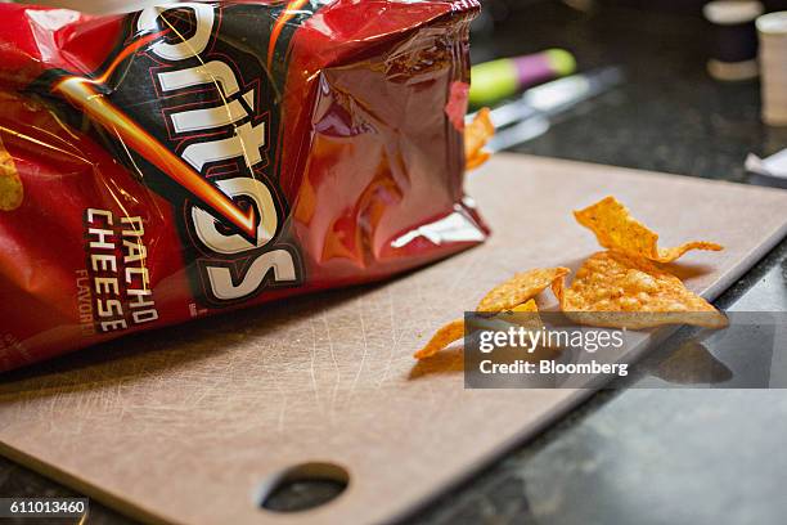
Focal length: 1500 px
Tell me which of the point at (377, 248) and the cutting board hole at (304, 487) sits nearer to the lens.
That's the cutting board hole at (304, 487).

Say the depth of the point at (273, 151).
Its depth is about 18.7 in.

Work out how far the point at (52, 48) is from the camera's viewpoint.
18.2 in or so.

Tell me how far it is between the point at (377, 248) and the cutting board hole at (304, 487).
roughly 4.8 in

the point at (647, 390) further than 10 in from cam
(Y/N)
Y

